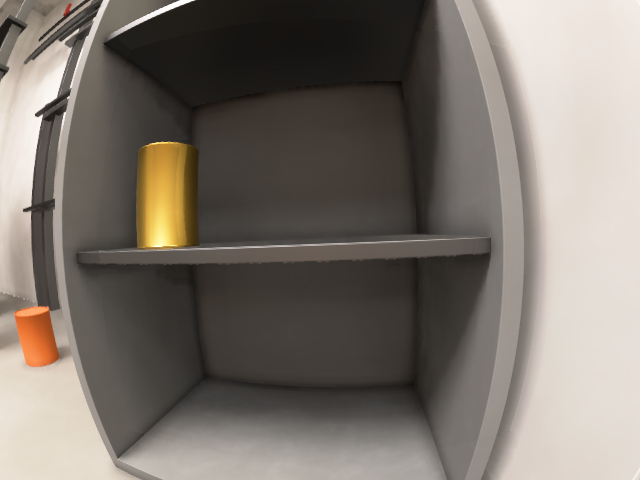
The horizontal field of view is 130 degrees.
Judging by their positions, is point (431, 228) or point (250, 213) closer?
point (431, 228)

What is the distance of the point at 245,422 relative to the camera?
1.836ft

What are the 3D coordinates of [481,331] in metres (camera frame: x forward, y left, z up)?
(0.310, -0.209, -0.119)

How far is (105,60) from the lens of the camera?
0.38m

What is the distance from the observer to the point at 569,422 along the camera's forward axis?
17.5cm

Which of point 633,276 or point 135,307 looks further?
point 135,307

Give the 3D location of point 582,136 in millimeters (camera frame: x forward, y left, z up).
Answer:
(182, -265, 105)

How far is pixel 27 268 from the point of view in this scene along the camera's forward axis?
1567 mm

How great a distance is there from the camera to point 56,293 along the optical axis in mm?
1311

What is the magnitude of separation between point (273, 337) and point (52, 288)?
70.05 inches

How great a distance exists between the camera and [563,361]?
21.5cm

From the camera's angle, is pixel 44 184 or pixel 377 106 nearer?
pixel 377 106

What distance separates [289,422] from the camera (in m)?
0.57

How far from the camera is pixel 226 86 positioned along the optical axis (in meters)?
0.67

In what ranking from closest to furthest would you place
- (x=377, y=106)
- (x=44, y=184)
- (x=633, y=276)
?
(x=633, y=276) → (x=377, y=106) → (x=44, y=184)

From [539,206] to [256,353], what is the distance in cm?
76.2

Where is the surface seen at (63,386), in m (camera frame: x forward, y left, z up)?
(0.586, 0.890, -0.508)

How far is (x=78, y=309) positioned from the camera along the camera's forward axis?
359mm

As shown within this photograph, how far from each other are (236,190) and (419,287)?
0.56 m

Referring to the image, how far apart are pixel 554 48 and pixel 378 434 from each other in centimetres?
72.7

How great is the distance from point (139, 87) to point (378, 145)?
24.75 inches

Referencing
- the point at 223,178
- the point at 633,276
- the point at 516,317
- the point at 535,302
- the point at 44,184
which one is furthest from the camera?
the point at 44,184

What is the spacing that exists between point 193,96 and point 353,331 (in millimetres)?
807
